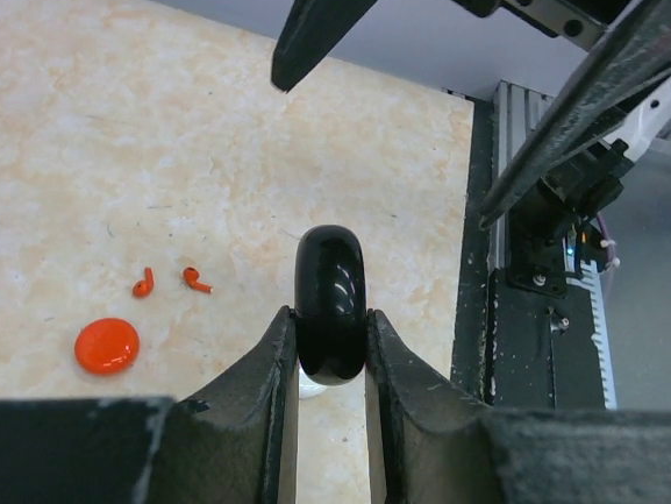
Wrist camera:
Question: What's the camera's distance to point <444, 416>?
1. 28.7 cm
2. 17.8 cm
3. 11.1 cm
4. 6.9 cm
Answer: 4.

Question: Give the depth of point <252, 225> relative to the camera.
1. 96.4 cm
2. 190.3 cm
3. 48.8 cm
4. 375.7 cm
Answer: 3.

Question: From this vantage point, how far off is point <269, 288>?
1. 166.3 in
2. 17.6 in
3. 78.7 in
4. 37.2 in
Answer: 2.

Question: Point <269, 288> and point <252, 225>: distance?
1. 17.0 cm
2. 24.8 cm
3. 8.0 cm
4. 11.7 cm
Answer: 3.

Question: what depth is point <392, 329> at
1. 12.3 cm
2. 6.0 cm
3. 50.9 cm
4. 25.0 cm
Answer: 1.

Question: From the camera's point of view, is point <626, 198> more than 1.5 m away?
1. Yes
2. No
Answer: 2.

